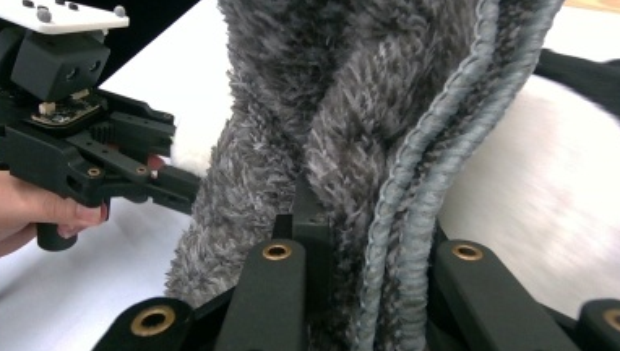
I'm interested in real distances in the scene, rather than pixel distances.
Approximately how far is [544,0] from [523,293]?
0.177 ft

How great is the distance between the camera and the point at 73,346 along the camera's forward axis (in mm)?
269

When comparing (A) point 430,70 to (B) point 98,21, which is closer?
(A) point 430,70

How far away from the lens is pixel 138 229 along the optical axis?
0.312 meters

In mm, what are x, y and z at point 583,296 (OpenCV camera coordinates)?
(140, 62, 175)

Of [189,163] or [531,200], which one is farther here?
[189,163]

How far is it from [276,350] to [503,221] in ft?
0.656

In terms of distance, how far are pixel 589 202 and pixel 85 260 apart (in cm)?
38.2

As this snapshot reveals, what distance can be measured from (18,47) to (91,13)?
3.9 cm

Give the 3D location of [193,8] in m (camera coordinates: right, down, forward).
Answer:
(-0.159, -0.229, 0.489)

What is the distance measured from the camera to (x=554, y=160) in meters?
0.217

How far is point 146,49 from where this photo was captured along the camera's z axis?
0.469m

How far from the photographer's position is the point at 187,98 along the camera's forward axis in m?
0.389

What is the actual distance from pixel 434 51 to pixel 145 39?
0.514 metres

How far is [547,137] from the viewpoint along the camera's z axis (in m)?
0.226

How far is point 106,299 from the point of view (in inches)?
11.16

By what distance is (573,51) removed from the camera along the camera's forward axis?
255mm

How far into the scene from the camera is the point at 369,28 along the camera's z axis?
8.0 cm

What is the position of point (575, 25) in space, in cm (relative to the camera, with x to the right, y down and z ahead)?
(20.8, -11.8, 26.6)

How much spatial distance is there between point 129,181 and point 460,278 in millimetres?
181

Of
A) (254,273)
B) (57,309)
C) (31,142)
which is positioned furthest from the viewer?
(57,309)

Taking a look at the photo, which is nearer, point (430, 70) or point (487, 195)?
point (430, 70)

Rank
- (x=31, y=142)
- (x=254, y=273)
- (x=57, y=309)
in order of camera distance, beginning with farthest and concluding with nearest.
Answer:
(x=57, y=309) > (x=31, y=142) > (x=254, y=273)
